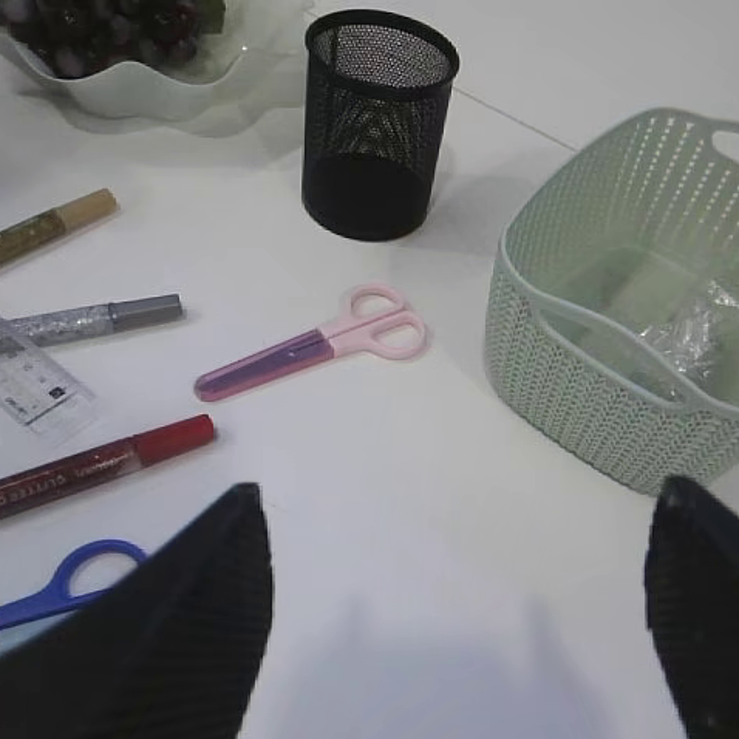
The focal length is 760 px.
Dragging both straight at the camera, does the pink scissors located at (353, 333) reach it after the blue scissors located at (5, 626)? yes
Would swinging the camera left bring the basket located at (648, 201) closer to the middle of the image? no
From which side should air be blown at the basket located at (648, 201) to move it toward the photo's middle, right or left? right
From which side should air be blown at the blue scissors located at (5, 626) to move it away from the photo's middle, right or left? right
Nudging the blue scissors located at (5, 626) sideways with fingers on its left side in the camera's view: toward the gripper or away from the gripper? toward the gripper
